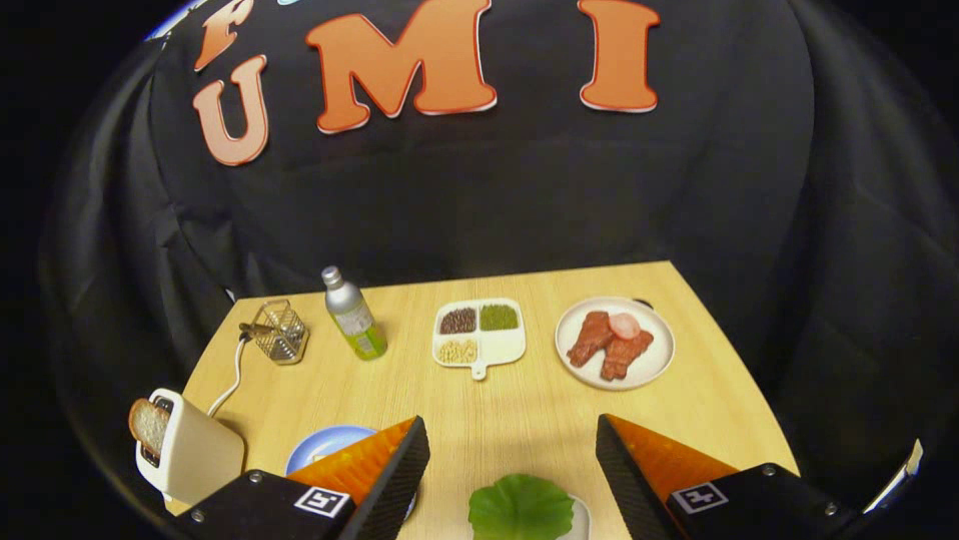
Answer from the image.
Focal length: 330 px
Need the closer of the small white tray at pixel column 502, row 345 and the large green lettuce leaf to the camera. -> the large green lettuce leaf
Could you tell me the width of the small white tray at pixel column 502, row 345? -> about 159 millimetres
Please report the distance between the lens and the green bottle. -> about 446 millimetres
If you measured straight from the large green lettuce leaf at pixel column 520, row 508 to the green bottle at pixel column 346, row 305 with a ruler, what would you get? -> about 396 millimetres
